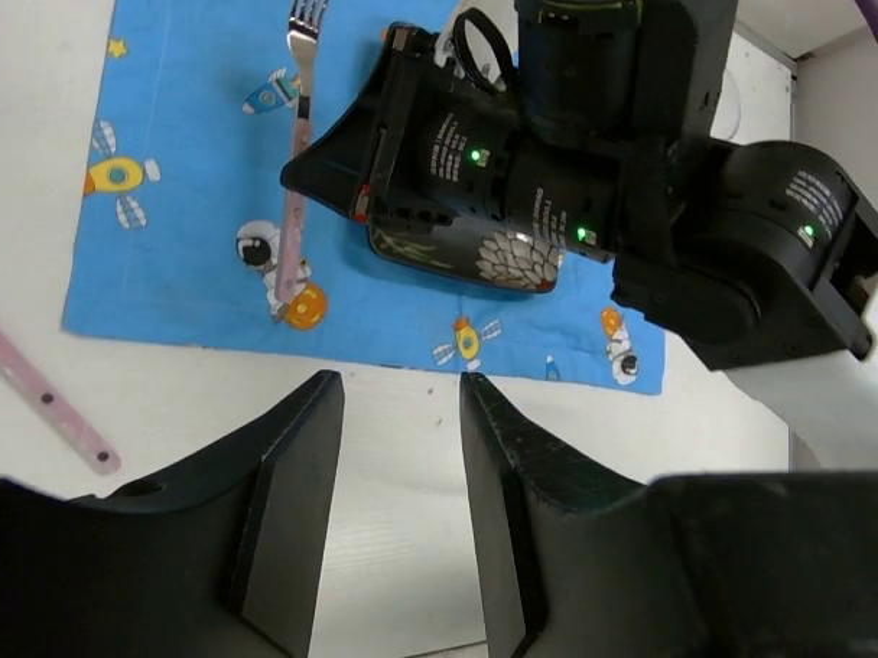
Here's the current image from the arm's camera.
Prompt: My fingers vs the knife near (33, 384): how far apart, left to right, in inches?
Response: left 8.3 in

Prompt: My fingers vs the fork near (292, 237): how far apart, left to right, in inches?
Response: left 2.9 in

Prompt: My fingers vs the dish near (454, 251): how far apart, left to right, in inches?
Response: right 1.4 in

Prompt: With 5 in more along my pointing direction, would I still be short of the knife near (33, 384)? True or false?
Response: false

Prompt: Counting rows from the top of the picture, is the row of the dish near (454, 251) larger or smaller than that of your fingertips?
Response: smaller

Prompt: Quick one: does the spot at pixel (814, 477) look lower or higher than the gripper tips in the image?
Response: lower

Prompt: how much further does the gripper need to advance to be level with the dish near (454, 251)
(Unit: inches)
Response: ~9.9 in

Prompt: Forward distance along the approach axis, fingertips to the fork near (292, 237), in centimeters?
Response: ~18.4 cm

